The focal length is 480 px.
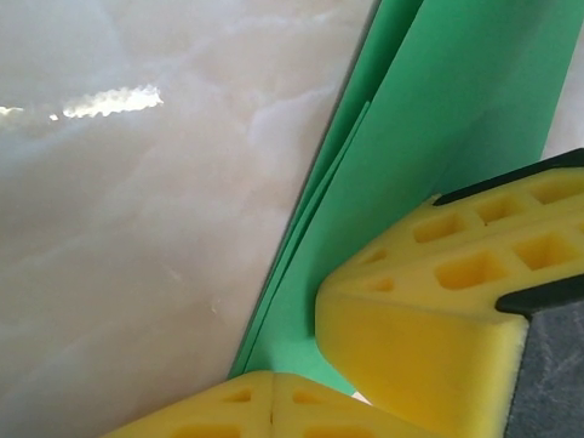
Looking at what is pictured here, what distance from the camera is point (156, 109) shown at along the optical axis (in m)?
0.068

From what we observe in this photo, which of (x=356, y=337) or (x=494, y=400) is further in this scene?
(x=356, y=337)

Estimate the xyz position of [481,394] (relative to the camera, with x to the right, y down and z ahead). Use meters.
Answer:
(0.027, 0.025, 0.070)

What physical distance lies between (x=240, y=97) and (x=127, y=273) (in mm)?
33

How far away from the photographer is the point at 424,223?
0.347ft

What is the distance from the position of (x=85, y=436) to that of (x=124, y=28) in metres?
0.060

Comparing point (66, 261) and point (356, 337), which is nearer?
point (66, 261)

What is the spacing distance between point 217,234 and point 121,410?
32 millimetres

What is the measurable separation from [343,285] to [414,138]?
1.60 inches

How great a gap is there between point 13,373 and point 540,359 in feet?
0.233

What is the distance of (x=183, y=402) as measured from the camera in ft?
0.251

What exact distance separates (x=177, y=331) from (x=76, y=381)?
0.056 ft

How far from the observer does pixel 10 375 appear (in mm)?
61

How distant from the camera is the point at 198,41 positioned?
0.230ft

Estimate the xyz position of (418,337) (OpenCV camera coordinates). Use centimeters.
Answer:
(2.0, 1.9, 7.8)

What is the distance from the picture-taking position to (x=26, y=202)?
5.8 centimetres

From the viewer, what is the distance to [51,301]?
6.3 cm

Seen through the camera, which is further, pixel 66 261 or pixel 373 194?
pixel 373 194

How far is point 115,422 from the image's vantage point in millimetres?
73

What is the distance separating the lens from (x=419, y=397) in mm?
80

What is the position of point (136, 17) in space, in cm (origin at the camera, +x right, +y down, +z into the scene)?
(-2.1, -2.7, 6.3)
